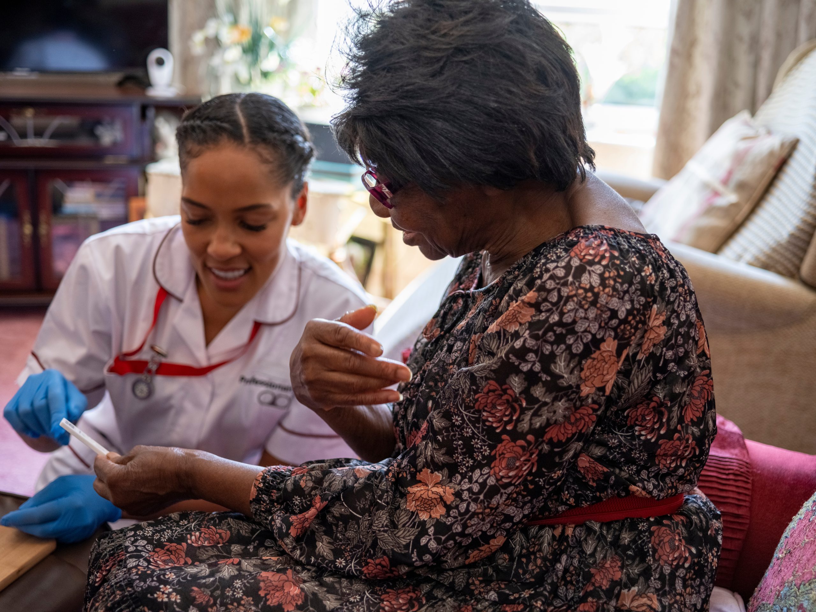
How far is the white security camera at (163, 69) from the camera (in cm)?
343.2
